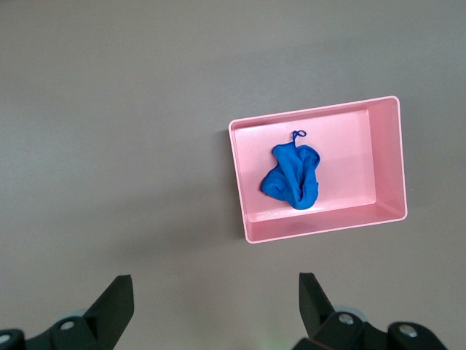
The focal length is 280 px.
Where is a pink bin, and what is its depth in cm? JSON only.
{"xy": [354, 136], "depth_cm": 61.9}
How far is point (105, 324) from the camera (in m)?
0.119
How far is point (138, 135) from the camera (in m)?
0.617
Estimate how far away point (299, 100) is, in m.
0.609
